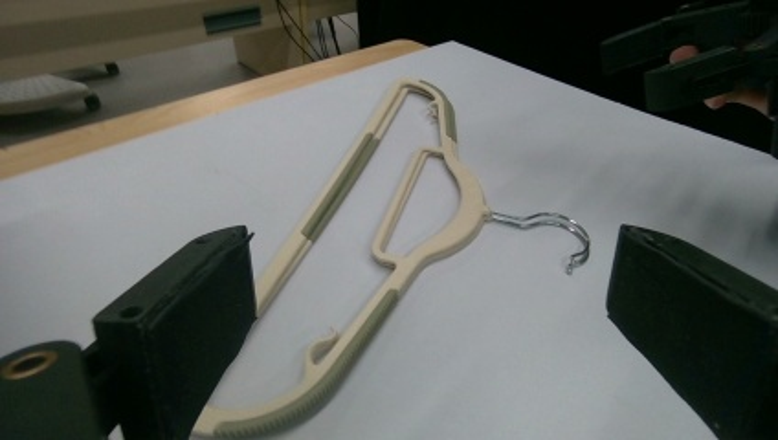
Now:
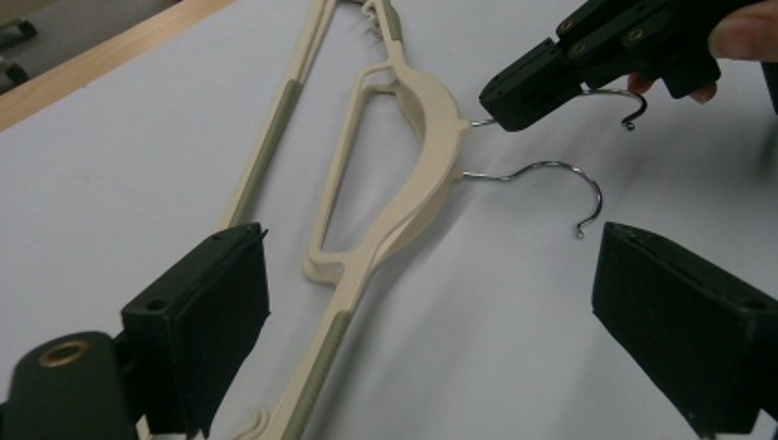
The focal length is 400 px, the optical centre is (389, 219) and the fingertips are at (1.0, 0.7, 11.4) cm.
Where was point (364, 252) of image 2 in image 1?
[411, 260]
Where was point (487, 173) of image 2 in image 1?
[510, 217]
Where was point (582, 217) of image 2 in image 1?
[574, 261]
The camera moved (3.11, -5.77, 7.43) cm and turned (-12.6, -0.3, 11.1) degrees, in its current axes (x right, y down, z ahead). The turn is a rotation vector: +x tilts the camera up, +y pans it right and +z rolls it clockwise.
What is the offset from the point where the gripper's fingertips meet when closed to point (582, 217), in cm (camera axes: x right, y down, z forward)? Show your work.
In image 1: (574, 261)
Lens distortion: small
Corrected for the turn = (574, 261) rotated by (12.6, 0.3, -11.1) degrees = (575, 136)
Parallax in y = 136 - 217 = -81 px
Pixels from centre = 136 - 219 = -83 px
Depth = (focal length · move down - pixels from centre · move ahead) / parallax = (400 · (-5.77) - (-83) · 7.43) / (-81) = (-2308 - (-616.69)) / (-81) = -1691.31 / (-81) = 20.9 cm
Right of the camera = (x - centre x) · depth / focal length = (582 - 389) · 20.9 / 400 = 10.1 cm
Down from the camera = (y - centre y) · depth / focal length = (217 - 219) · 20.9 / 400 = -0.1 cm
Offset = (right, down, depth) - fingertips = (10.1, -0.1, 20.9) - (1.0, 0.7, 11.4) = (9.1, -0.8, 9.5) cm
Between the fingers? no
